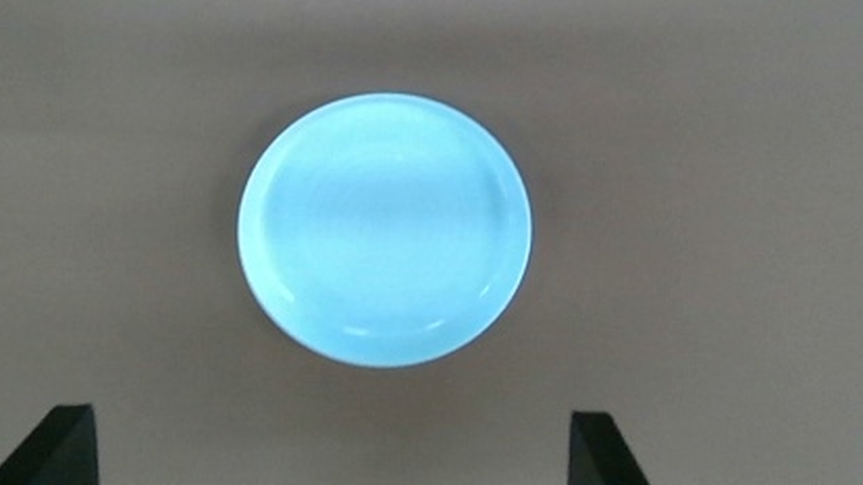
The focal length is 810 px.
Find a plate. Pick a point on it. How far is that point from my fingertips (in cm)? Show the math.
Where the fingertips would meet: at (341, 431), depth ≈ 16.4 cm
Plate: at (385, 213), depth ≈ 52.1 cm
Ahead = object depth - fingertip depth = 52.1 - 16.4 = 35.7 cm
Right of the fingertips ≈ 0.5 cm
Down from the fingertips ≈ -1.1 cm
Total distance = √(ahead² + right² + down²) = √(35.7² + 0.5² + (-1.1)²) = 35.7 cm
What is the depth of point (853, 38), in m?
0.50
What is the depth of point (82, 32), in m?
0.49
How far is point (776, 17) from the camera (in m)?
0.49
